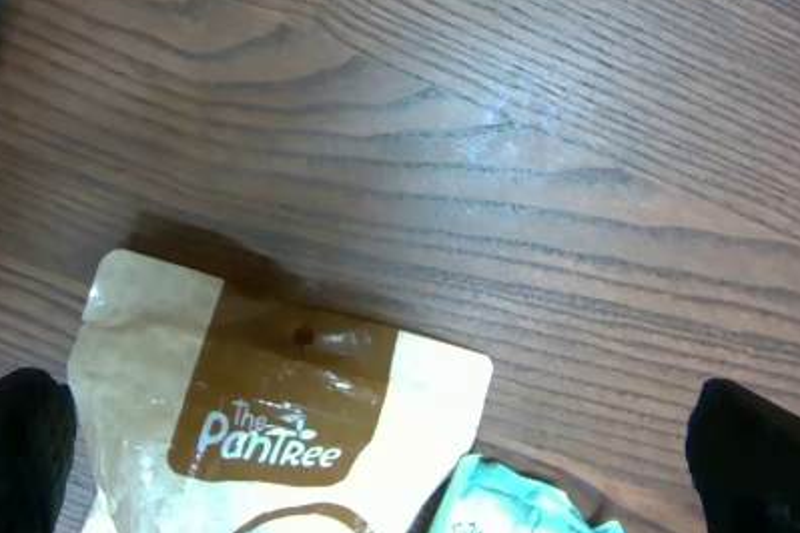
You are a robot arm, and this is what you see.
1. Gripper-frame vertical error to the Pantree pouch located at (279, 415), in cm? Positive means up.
-10
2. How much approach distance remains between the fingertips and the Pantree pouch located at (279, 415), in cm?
10
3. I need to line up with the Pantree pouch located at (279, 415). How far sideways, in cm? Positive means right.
-3
